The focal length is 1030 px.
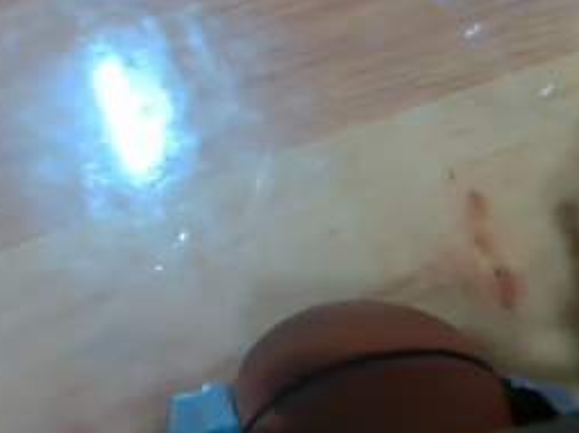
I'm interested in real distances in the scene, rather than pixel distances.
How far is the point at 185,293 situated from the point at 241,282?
0.94 inches

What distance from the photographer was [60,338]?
0.419 metres

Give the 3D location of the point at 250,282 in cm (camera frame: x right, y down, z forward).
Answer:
(-1.6, 2.7, 42.7)

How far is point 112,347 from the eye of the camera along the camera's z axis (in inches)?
16.58

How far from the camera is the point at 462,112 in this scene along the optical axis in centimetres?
43.6

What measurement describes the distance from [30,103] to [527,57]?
0.208 metres

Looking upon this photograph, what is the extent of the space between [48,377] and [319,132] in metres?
0.151

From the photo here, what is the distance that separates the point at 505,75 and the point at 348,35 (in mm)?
67

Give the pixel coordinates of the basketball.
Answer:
[375,391]

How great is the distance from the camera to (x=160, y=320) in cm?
42.3

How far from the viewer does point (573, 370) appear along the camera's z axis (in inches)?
17.37

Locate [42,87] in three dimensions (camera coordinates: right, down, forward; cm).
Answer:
(-10.3, -5.4, 41.8)

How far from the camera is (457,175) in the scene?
0.436 meters

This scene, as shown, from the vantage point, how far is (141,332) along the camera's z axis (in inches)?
16.63

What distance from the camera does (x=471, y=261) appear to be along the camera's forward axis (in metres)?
0.437
